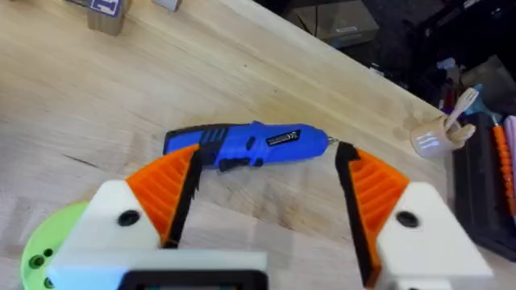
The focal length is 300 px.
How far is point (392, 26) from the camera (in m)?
2.184
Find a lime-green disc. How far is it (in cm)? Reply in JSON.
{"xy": [51, 233], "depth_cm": 23.9}
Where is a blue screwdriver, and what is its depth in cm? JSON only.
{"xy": [255, 144], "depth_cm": 32.4}
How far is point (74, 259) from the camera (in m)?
0.095
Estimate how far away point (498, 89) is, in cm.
173.5
